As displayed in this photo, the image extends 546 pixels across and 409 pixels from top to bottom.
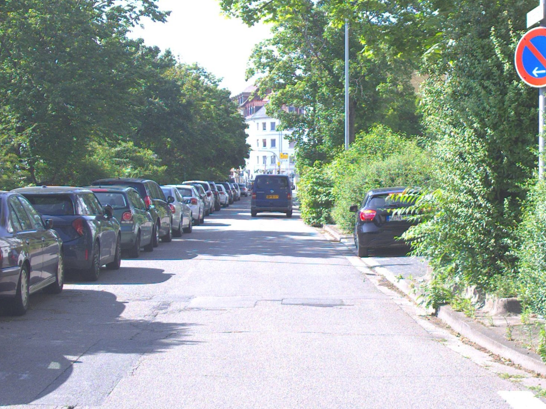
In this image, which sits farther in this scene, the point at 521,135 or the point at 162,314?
the point at 162,314

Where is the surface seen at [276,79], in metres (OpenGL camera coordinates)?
(0.18, 7.27, -74.06)

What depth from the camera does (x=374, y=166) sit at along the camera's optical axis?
1428 inches

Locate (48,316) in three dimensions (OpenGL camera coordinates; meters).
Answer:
(-2.57, -1.27, -14.54)

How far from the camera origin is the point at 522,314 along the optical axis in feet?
42.9

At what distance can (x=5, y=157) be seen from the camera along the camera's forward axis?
26.7m

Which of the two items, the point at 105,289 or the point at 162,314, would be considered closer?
the point at 162,314

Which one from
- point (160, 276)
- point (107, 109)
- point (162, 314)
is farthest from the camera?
point (107, 109)

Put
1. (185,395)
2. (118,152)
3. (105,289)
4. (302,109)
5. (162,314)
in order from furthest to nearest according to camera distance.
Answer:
1. (302,109)
2. (118,152)
3. (105,289)
4. (162,314)
5. (185,395)

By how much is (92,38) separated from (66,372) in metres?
19.8

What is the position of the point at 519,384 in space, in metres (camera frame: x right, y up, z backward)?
(1.89, -1.37, -9.74)

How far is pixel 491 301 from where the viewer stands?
46.1ft

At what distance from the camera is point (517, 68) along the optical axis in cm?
1324

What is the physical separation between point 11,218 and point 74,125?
1931 cm

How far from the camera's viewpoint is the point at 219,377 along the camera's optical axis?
9.97 m

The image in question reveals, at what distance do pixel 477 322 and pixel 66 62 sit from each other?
70.0ft

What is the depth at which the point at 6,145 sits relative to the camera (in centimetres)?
2879

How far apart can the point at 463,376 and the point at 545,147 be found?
12.8ft

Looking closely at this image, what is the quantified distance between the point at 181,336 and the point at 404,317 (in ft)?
10.1

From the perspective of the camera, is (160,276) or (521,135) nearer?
(521,135)

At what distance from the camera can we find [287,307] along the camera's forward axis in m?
15.7

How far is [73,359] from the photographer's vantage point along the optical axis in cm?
1103

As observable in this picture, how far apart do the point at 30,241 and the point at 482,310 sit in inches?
201
